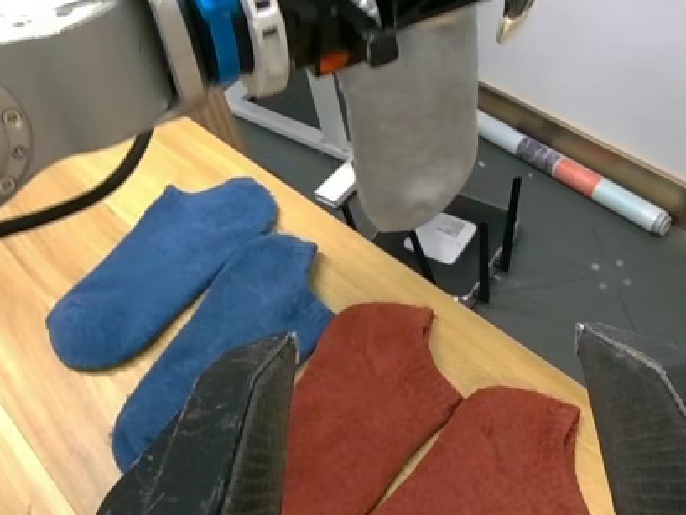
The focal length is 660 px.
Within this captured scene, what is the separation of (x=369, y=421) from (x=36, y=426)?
0.205 metres

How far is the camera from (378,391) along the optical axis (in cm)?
36.3

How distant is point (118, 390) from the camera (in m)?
0.407

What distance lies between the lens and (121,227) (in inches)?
19.81

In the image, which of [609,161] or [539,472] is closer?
[539,472]

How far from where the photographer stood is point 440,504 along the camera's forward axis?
317 mm

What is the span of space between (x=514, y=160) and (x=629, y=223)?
26.5 centimetres

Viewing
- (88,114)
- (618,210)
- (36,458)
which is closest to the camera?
(88,114)

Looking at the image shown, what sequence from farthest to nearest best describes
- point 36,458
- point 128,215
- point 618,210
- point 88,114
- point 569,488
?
point 618,210, point 128,215, point 36,458, point 569,488, point 88,114

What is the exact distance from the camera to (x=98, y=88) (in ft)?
0.691

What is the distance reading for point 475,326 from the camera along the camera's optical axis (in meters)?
0.387

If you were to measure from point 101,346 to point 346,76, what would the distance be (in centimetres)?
24.7

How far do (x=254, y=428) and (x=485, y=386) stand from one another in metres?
0.305

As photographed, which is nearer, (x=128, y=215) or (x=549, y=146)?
(x=128, y=215)

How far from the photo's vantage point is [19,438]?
1.302 ft

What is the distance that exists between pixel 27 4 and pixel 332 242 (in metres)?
0.273

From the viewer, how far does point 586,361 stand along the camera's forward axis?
0.098m

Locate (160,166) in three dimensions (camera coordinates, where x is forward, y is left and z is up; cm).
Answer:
(54.0, 14.7, 7.3)

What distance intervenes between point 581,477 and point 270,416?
28.3 cm

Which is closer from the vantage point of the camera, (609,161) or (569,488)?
(569,488)

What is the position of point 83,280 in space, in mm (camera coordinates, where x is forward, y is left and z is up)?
(462, 179, -16)

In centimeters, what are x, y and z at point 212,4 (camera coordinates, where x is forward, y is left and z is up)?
(21.2, 4.1, 8.0)

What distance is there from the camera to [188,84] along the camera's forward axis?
0.730ft
